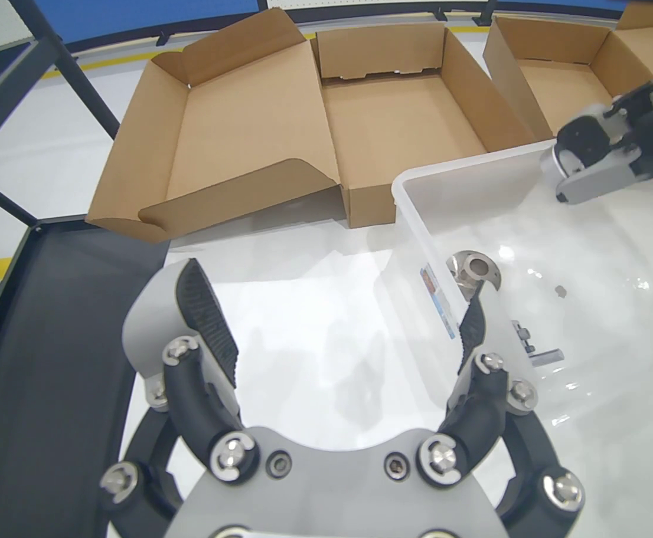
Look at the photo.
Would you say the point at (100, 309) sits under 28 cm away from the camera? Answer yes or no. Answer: No
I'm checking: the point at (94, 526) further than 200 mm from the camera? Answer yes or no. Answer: Yes
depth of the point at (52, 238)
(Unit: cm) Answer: 51.6 cm
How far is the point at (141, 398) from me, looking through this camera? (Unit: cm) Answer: 24.6 cm
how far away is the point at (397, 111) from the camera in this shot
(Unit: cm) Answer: 40.5 cm
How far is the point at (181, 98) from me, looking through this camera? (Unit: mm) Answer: 411 mm
